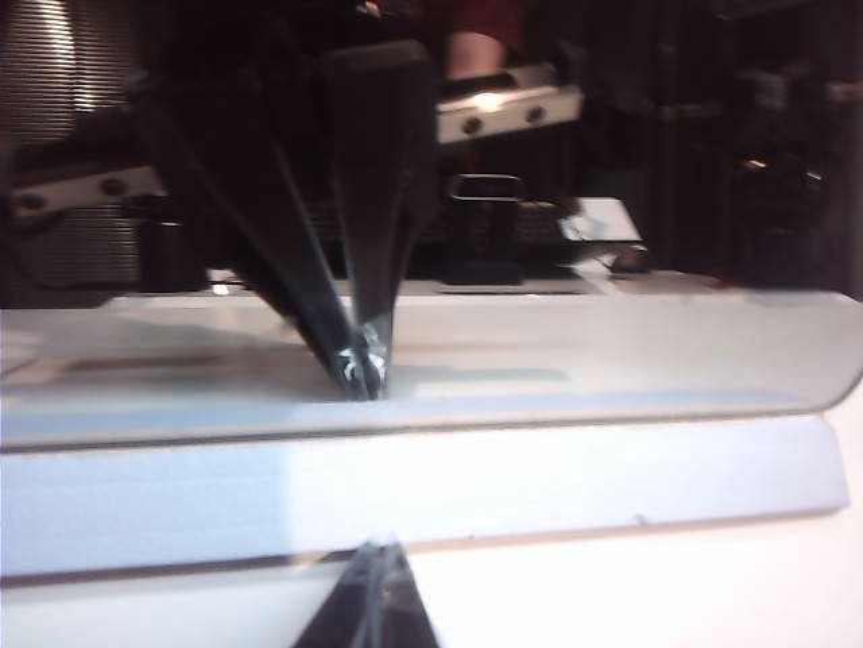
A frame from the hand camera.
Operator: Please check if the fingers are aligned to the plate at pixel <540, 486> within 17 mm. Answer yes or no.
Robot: no
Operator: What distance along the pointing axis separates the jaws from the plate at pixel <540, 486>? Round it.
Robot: 1 cm
